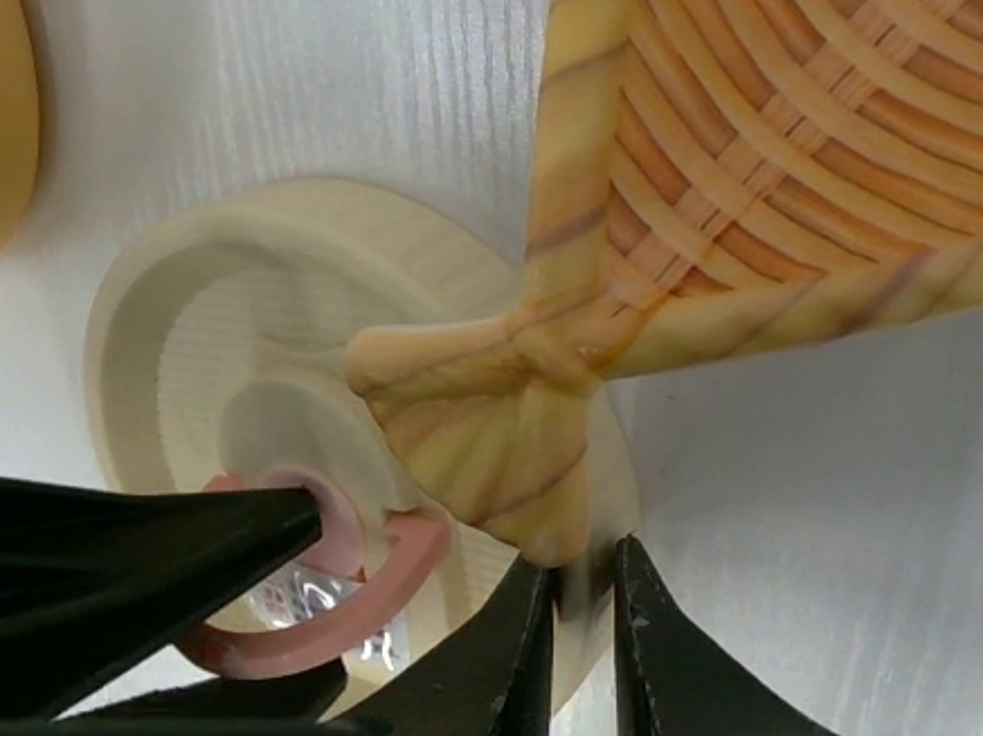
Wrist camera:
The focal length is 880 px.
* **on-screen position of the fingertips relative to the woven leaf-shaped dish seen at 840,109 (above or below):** below
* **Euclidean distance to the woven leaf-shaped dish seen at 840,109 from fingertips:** 9 cm
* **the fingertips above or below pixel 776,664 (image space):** above
